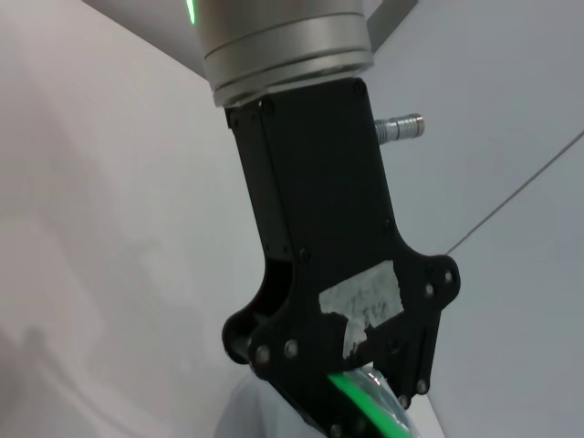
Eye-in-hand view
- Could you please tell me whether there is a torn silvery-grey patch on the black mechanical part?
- Yes, there is a torn silvery-grey patch on the black part.
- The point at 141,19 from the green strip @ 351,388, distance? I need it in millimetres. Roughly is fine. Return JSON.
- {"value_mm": 532}
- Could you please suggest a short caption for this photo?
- Black robot gripper near white walls
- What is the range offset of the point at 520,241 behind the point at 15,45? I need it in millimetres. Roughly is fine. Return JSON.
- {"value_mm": 85}
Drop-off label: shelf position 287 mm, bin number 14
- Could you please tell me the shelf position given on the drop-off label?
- The shelf position given on the label is 287 mm.
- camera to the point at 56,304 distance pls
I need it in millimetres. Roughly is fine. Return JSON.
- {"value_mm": 272}
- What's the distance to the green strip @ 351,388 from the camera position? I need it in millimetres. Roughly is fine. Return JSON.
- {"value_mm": 174}
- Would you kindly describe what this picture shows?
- A black mechanical gripper attached to a silver cylindrical arm is seen against plain pale walls, with bright green strips at the top and bottom of the view.
